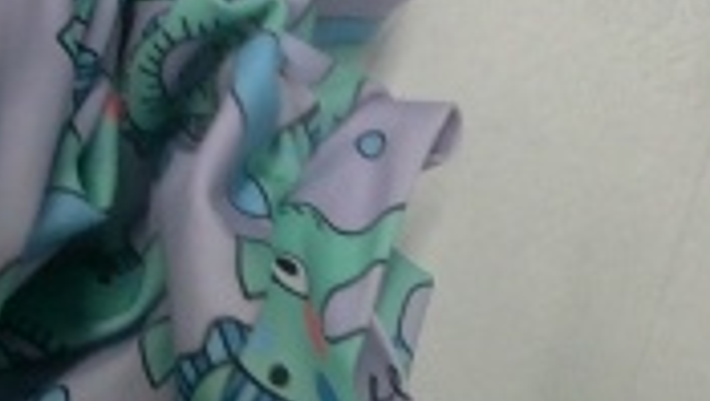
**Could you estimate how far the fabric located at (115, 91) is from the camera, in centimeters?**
15.3 cm

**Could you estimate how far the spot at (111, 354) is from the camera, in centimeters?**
15.1 cm

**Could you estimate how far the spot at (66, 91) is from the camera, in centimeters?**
12.0 cm

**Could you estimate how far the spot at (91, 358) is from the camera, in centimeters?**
15.2 cm

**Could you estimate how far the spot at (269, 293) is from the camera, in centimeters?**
12.3 cm

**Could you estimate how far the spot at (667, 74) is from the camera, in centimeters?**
25.7 cm

